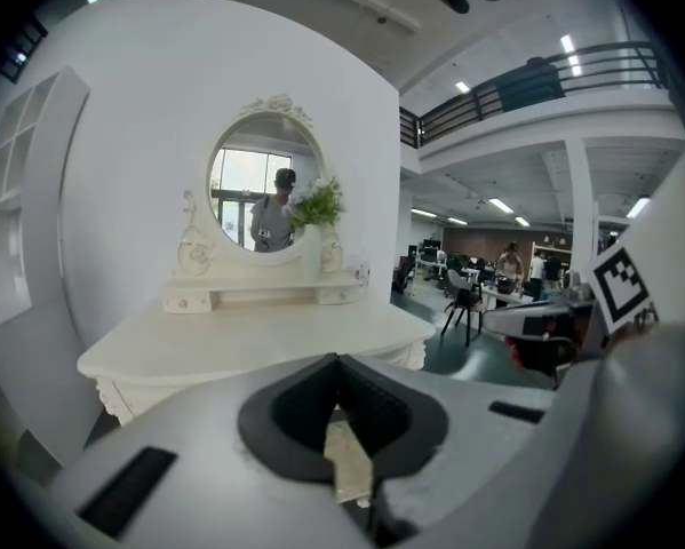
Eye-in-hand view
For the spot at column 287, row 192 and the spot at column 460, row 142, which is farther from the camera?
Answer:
spot at column 460, row 142
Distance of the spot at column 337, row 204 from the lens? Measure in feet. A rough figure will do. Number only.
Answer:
2
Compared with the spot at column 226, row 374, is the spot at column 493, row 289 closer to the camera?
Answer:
No.
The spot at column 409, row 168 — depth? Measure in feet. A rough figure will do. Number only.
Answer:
9
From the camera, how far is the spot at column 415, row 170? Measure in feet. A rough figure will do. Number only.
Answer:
9
